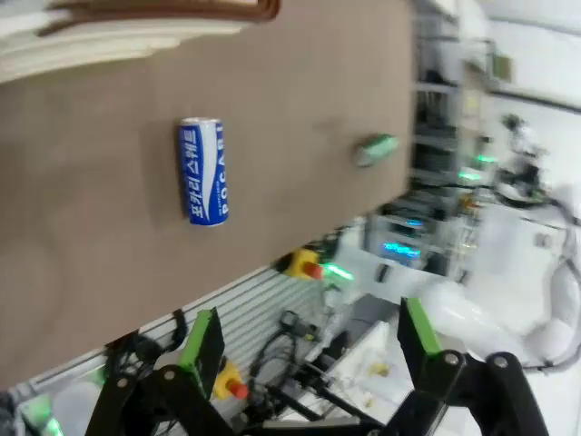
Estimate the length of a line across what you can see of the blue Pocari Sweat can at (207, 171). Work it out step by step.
Actual span: about 5.0 cm
Endpoints: (183, 173), (224, 170)
Span in the image = sqrt((224 - 183)^2 + (173 - 170)^2) = 41 px
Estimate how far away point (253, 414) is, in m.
0.862
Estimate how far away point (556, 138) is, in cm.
266.7
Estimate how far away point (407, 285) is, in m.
0.844
